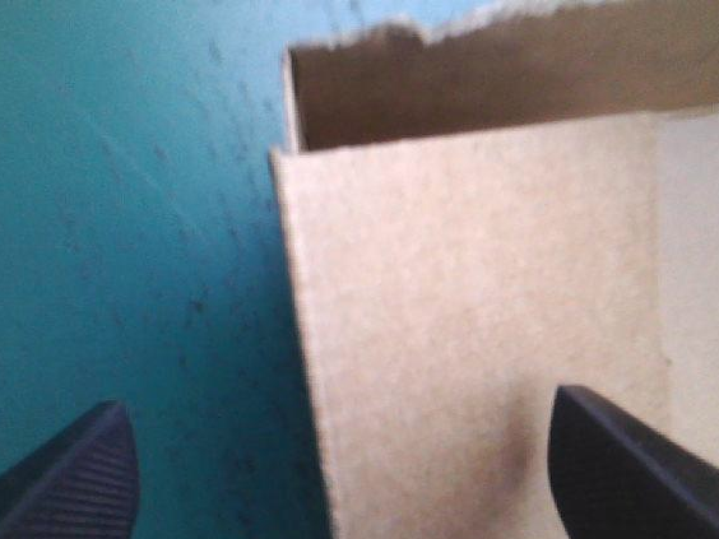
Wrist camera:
**Does the box @ (x=497, y=268) appear on the left or right relative to the tool tip? Format: JSON**
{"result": "right"}

**The box @ (x=497, y=268): still ahead of the fingertips after they advance 2cm in the direction they face? Format: JSON**
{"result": false}

